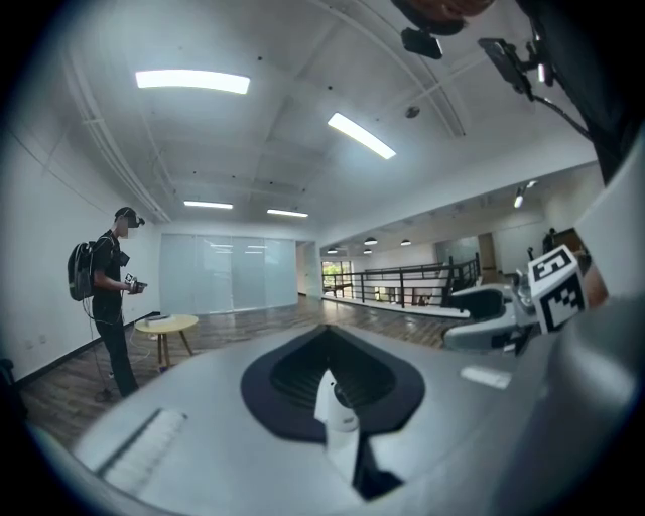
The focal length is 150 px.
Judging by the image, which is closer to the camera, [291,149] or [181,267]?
[291,149]

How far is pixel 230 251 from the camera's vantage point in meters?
3.971

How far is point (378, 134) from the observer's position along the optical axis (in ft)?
7.752

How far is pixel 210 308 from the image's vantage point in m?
3.400

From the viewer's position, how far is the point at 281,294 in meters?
4.587

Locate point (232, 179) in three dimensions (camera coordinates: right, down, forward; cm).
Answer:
(-230.1, -181.5, 332.2)

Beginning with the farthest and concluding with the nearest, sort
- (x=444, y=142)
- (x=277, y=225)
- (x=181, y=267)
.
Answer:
(x=277, y=225), (x=181, y=267), (x=444, y=142)

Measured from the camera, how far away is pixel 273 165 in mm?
3159

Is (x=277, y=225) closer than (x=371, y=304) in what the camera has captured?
No

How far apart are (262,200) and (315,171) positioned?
189.0 cm

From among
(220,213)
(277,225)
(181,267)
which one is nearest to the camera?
(181,267)

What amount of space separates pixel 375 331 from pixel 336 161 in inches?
138.89

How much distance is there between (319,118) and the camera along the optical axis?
2.093 meters

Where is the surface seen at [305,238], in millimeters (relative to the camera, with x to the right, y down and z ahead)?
(-630, -478, 5411)

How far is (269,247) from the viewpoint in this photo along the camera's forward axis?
4.639m

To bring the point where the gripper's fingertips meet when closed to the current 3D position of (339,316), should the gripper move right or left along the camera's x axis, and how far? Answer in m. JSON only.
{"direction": "right", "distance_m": 0.339}

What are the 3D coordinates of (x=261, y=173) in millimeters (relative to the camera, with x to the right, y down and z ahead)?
(-1516, -1908, 3361)

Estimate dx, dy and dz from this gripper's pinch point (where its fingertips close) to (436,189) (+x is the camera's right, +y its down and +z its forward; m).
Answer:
(2.134, -1.222, 2.279)

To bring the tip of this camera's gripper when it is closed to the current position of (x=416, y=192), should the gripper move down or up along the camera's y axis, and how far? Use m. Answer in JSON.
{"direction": "up", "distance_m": 1.257}

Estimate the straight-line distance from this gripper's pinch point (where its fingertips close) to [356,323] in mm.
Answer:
3020

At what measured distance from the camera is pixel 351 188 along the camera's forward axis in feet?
13.807

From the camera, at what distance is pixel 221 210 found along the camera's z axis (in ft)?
12.985

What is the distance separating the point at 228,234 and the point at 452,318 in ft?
18.546

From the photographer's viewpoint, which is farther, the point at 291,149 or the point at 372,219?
the point at 372,219

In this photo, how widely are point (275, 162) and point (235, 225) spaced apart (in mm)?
2234

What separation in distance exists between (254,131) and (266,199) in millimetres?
2317

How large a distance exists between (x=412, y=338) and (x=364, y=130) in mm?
2807
